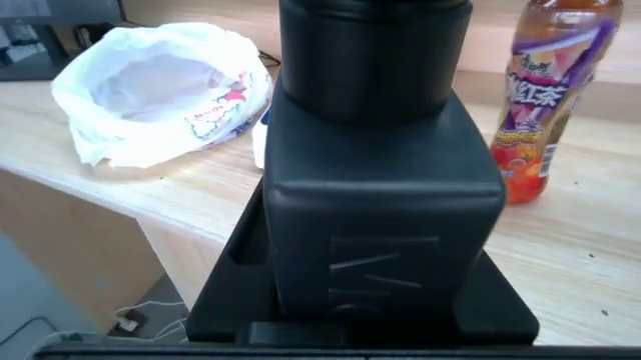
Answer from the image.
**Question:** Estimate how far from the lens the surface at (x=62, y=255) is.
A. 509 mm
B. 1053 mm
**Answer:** B

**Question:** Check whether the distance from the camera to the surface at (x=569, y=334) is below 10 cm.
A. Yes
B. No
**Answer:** B

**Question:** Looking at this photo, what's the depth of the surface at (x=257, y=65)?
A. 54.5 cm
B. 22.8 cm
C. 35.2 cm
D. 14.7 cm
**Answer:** A

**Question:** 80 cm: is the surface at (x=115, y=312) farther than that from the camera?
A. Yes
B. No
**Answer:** A

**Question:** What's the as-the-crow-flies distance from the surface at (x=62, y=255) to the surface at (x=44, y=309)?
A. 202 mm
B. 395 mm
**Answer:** A

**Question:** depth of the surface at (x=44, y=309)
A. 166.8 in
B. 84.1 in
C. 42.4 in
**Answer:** C

